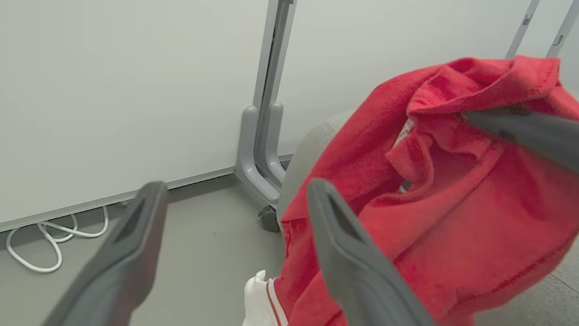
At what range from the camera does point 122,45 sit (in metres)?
0.615

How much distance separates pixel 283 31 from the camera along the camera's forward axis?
821 millimetres

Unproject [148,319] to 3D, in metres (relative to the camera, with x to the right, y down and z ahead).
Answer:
(-0.241, 0.270, 0.613)

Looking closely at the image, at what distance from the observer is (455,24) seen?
1.172m

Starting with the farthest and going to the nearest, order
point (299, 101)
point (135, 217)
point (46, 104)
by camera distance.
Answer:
point (299, 101)
point (46, 104)
point (135, 217)

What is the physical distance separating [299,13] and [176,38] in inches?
11.57

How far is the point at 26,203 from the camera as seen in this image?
2.083ft

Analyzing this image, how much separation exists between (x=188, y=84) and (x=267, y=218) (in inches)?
13.93

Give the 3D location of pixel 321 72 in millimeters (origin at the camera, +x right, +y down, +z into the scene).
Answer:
(80, -228, 957)

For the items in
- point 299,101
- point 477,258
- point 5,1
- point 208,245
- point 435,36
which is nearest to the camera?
point 477,258

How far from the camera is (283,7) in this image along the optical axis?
31.26 inches

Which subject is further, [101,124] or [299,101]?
[299,101]

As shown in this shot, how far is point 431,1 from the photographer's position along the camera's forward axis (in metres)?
1.056

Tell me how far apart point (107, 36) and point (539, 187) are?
0.630 meters

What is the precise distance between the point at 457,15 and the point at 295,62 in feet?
1.932

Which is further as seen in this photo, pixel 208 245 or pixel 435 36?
pixel 435 36

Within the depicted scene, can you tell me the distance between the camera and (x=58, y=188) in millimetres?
661

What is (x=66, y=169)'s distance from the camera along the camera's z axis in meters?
0.657

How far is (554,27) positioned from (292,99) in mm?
1044

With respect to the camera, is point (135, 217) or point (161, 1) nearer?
point (135, 217)

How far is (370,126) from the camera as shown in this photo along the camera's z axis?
19.7cm

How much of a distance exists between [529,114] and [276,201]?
2.366ft

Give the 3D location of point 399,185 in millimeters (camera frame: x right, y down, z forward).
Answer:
(57, 12, 201)
